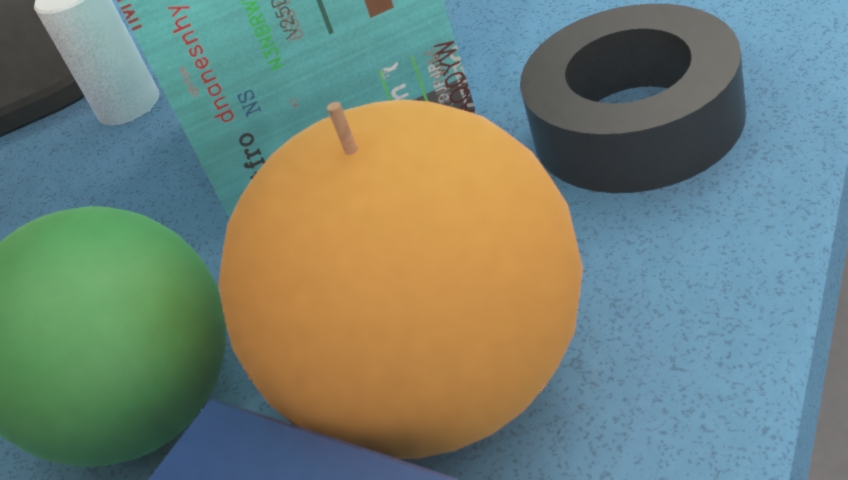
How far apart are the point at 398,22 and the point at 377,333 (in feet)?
0.38

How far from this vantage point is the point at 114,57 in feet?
1.14

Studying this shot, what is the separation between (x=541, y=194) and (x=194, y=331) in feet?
0.26

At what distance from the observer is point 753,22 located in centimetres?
31.0

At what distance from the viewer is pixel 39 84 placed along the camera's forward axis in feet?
1.23

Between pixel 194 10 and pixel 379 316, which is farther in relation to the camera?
pixel 194 10

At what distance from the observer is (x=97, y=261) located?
21.9cm

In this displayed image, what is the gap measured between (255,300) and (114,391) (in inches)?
1.65

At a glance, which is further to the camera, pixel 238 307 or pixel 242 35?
pixel 242 35

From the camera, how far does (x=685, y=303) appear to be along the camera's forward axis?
0.790ft

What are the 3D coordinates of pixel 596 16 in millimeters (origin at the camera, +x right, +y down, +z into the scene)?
(47, -61, 298)

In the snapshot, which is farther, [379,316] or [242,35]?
[242,35]

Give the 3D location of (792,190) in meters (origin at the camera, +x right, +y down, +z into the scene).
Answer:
(0.087, -0.012, 0.257)

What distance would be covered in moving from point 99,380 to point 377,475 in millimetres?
63

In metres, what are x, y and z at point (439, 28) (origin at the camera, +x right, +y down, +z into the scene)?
(0.004, -0.055, 0.285)

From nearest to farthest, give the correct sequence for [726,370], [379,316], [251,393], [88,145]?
1. [379,316]
2. [726,370]
3. [251,393]
4. [88,145]

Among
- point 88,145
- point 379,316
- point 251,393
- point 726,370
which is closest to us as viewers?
point 379,316

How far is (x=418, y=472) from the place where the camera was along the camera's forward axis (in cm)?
18.6

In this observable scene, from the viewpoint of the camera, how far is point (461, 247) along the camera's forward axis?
0.617 ft

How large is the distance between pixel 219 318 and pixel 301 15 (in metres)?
0.08

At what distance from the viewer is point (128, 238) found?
226mm

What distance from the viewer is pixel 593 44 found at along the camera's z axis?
0.29 meters
